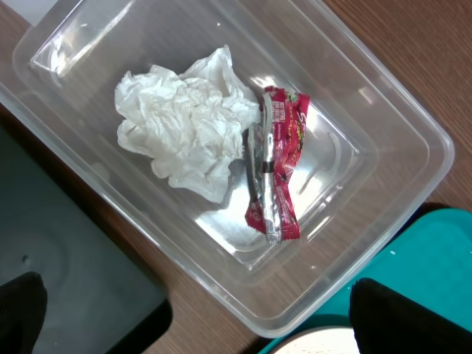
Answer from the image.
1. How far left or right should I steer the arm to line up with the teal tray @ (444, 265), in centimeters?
Right by 25.1 cm
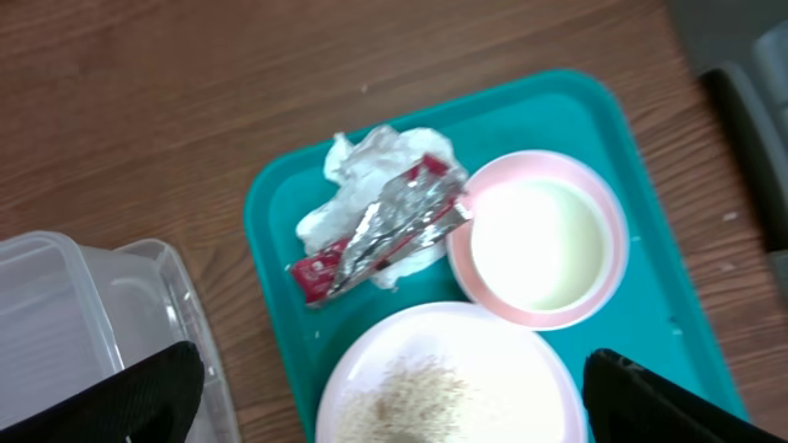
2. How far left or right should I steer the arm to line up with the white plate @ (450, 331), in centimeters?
Right by 4.0 cm
